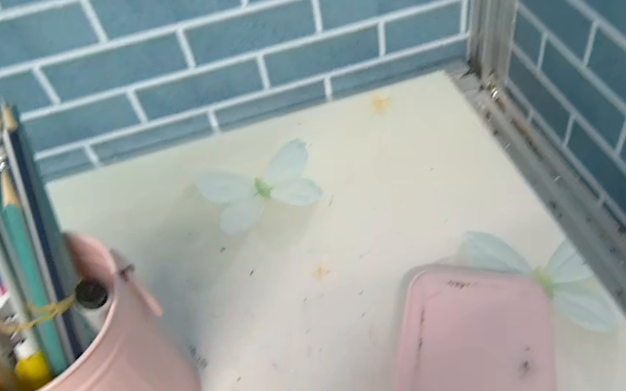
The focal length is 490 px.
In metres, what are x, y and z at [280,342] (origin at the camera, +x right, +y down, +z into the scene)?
(-0.021, 0.097, 0.337)

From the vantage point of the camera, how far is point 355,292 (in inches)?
13.98

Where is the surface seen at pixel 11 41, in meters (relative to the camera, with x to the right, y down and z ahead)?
(-0.246, -0.116, 0.437)

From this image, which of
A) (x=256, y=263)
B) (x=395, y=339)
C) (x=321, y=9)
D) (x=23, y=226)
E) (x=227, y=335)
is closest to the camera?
(x=23, y=226)

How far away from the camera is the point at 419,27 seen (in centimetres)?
50.4

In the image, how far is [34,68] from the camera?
0.454 metres

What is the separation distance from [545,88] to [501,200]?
0.479 ft

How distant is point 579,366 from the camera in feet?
0.951

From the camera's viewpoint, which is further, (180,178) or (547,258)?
(180,178)

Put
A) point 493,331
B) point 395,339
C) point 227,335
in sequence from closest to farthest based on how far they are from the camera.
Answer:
1. point 493,331
2. point 395,339
3. point 227,335

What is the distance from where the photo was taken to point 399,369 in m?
0.282

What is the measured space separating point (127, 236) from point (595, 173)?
41.6 cm

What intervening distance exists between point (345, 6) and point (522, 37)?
0.177 m

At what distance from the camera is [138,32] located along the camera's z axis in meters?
0.449

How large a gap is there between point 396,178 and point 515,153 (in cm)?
11.5

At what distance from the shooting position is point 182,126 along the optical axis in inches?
20.14

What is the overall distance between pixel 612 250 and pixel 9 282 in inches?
15.98

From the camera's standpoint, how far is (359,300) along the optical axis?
0.349 m

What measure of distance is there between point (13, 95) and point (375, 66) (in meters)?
0.339

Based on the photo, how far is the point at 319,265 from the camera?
1.239ft

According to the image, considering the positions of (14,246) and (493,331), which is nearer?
(14,246)

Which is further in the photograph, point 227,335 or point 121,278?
point 227,335

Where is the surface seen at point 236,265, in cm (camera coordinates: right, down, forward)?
(-5.8, 5.4, 39.2)
